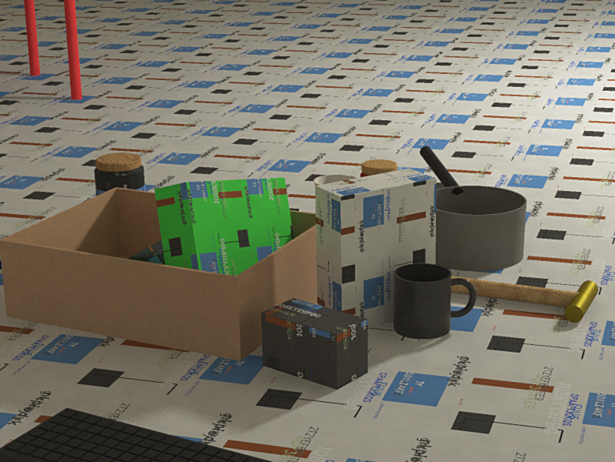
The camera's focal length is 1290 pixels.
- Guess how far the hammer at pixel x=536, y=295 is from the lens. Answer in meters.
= 1.92
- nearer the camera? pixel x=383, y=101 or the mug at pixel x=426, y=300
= mug at pixel x=426, y=300
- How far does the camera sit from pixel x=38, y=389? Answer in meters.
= 1.68
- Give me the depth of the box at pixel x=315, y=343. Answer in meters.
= 1.66
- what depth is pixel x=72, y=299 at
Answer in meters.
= 1.86
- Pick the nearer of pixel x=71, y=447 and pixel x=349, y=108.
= pixel x=71, y=447
